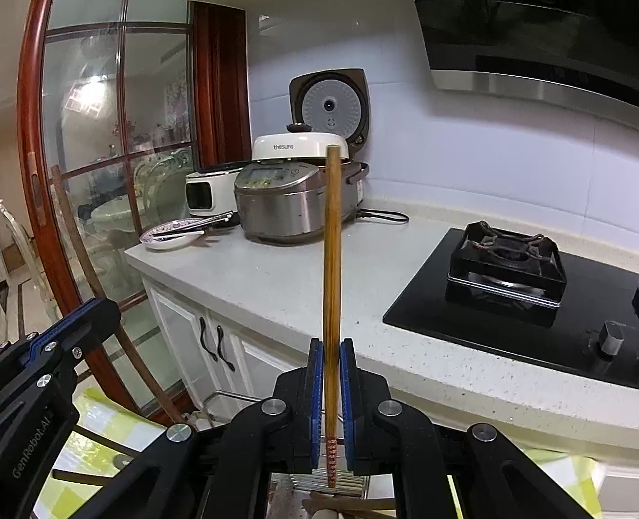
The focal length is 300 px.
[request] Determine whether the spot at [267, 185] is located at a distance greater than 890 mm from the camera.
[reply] no
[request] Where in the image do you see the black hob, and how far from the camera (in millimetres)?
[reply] [547, 304], 379 mm
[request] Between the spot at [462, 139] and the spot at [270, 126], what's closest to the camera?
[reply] the spot at [462, 139]
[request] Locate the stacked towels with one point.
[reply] I don't see any stacked towels in this image.
